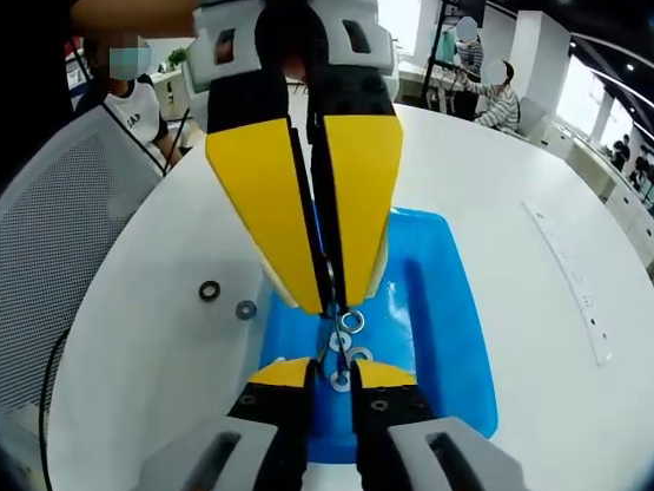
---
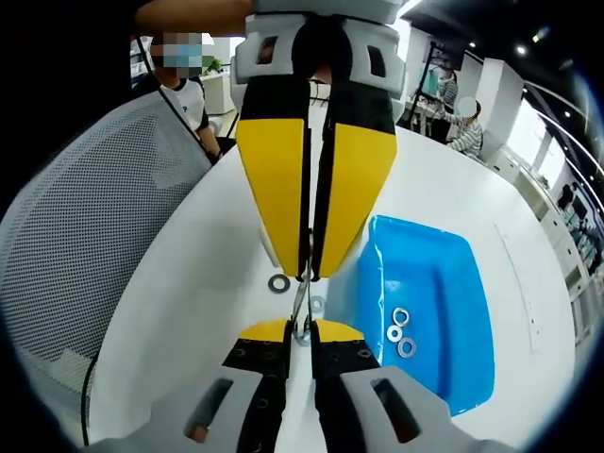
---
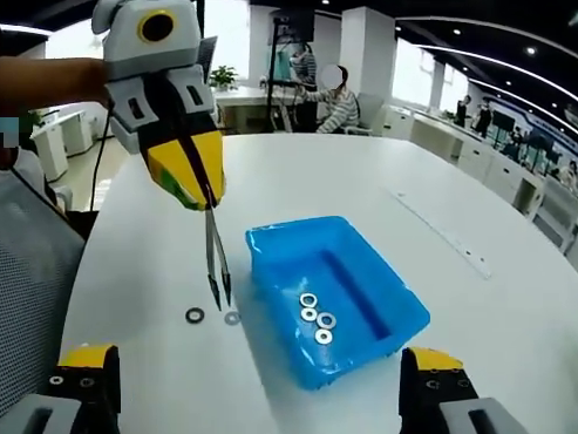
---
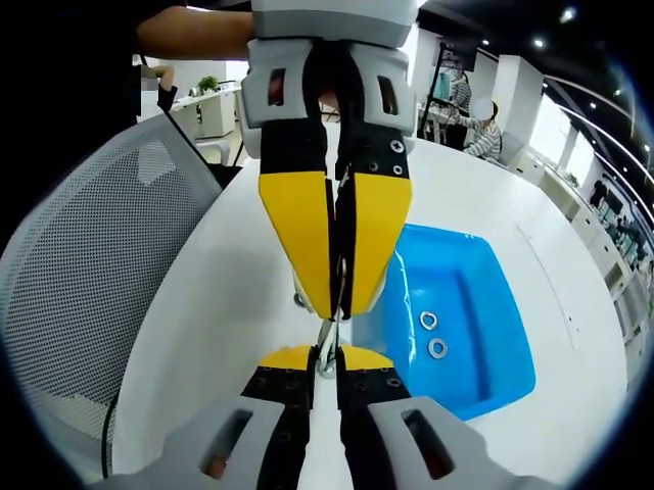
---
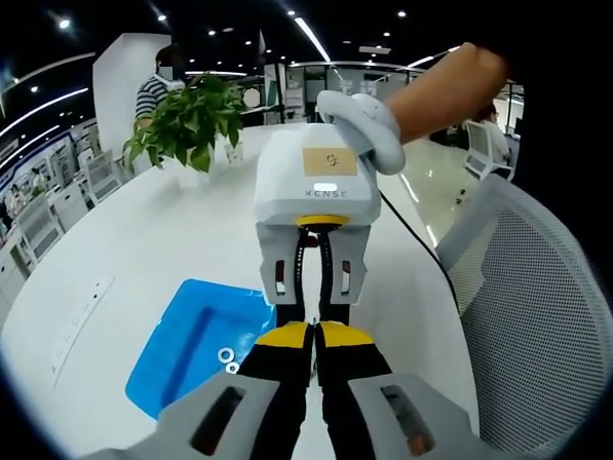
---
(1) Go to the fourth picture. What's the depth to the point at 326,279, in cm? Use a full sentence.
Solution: The point at 326,279 appears at a camera distance of 6.5 centimetres.
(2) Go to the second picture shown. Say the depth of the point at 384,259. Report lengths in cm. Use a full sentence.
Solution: Judging by eye, the point at 384,259 is 19.4 centimetres from the camera.
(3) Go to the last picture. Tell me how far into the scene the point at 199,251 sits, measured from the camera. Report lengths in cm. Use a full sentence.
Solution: The camera sees the point at 199,251 at a depth of 35.6 centimetres.
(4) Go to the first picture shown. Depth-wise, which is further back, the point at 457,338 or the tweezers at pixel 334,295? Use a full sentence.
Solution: In terms of distance to the camera, between the point at 457,338 and the tweezers at pixel 334,295 the larger belongs to the point at 457,338.
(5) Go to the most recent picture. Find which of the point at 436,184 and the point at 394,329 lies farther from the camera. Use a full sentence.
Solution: Between the point at 436,184 and the point at 394,329, the one lying at greater depth is the point at 436,184.
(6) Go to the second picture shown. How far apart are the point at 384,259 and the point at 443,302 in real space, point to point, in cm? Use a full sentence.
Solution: Taking depth into account, the point at 384,259 and the point at 443,302 are 8.5 centimetres apart.
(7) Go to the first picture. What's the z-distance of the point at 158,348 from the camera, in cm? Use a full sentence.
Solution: The camera is separated from the point at 158,348 by 14.8 centimetres.
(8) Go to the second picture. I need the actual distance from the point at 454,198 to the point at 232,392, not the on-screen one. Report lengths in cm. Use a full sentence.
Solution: The estimated distance from the point at 232,392 to the point at 454,198 is 44.1 centimetres.
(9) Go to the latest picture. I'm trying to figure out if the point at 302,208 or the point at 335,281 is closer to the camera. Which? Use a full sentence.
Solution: Between the point at 302,208 and the point at 335,281, the one more in the foreground is the point at 302,208.
